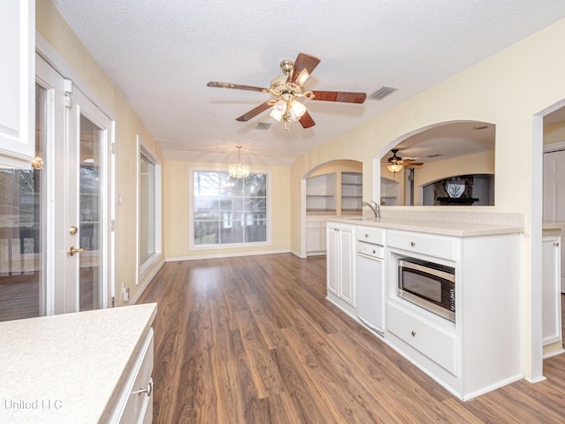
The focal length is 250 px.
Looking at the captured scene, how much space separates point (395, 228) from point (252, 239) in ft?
15.4

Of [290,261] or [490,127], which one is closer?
[490,127]

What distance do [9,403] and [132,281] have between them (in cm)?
294

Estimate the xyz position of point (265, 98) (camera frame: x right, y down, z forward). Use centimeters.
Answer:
(-18, -128, 289)

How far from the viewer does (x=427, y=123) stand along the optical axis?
2548mm

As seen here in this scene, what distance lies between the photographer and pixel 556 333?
1958mm

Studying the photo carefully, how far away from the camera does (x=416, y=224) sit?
2.10m

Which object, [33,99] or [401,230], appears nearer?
[33,99]

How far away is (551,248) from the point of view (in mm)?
1954

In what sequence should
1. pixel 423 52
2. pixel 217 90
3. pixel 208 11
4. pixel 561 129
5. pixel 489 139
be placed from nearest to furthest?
pixel 208 11 < pixel 423 52 < pixel 217 90 < pixel 561 129 < pixel 489 139

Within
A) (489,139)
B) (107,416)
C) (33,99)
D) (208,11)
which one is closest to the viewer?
(107,416)

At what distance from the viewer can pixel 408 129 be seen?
279 centimetres

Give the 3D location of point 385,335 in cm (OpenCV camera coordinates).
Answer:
(93, 110, 223)

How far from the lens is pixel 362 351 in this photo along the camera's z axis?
2115 mm

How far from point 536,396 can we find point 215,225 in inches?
225

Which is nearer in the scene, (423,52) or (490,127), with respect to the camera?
(423,52)

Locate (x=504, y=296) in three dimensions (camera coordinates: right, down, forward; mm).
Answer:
(1554, 589, 1696)

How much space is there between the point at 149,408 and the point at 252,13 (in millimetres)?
2090

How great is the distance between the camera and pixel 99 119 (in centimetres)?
226

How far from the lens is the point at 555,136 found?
332 cm

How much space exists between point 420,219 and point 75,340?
2808mm

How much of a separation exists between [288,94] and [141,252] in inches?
142

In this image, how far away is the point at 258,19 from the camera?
1.65 m
